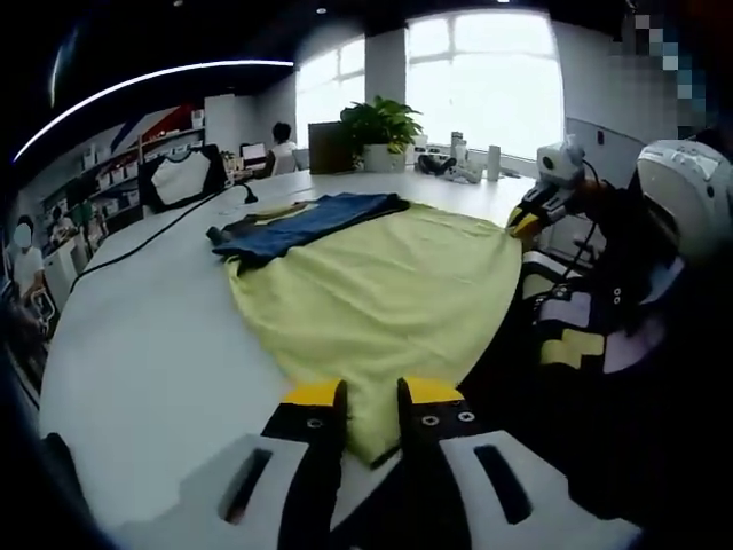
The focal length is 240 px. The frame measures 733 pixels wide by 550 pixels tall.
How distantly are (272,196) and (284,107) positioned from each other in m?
4.573

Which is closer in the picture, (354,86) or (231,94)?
(354,86)

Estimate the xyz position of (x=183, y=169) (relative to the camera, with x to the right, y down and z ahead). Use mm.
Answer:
(-920, -494, 803)

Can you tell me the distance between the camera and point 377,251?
10.57 inches

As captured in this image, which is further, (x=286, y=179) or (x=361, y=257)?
(x=286, y=179)

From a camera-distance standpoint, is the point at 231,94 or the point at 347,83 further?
the point at 231,94

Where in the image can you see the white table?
(149, 344)

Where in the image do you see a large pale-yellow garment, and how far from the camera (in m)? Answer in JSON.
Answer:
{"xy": [389, 287], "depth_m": 0.206}

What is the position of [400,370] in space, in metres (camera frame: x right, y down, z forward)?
(0.014, 0.056, 0.128)

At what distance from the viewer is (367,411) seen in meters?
0.104

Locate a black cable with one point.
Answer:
(150,240)

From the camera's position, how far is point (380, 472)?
0.078 m

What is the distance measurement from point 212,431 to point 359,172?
3.551 feet

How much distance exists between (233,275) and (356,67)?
3.724 m

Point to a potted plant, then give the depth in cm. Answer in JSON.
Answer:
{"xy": [378, 126], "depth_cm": 89.9}

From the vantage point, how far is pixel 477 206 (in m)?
0.476

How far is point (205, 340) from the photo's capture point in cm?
14.3

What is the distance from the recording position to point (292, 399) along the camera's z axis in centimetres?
8.5

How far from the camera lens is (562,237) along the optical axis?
1.747 m

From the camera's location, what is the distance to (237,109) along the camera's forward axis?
3.732m

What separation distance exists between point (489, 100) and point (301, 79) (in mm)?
3355
